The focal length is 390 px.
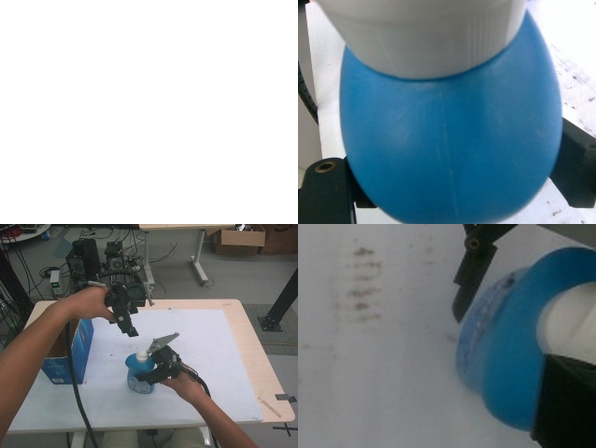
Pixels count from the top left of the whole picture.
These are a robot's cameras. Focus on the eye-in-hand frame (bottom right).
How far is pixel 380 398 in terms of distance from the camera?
33.5 centimetres

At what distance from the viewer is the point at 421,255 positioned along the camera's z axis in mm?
335

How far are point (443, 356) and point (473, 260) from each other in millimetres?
144

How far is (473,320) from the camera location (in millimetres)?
260

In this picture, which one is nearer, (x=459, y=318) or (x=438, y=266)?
(x=459, y=318)

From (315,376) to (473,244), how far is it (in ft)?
0.651

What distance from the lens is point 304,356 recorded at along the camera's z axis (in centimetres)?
33.0

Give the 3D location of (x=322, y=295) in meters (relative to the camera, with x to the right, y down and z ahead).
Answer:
(-0.108, -0.036, 0.330)

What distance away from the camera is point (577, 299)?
0.494 feet

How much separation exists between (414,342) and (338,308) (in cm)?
7.2

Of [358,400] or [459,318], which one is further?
[358,400]

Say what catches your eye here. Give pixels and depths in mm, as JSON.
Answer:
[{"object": "bottle", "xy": [506, 363], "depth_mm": 178}]

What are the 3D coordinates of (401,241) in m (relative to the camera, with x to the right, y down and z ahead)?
(-0.039, -0.079, 0.333)

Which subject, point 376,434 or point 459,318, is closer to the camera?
point 459,318

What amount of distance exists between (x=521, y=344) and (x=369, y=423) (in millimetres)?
202

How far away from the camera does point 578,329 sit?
14.8 centimetres

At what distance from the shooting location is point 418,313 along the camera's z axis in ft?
1.101

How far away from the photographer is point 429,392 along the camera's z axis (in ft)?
1.108
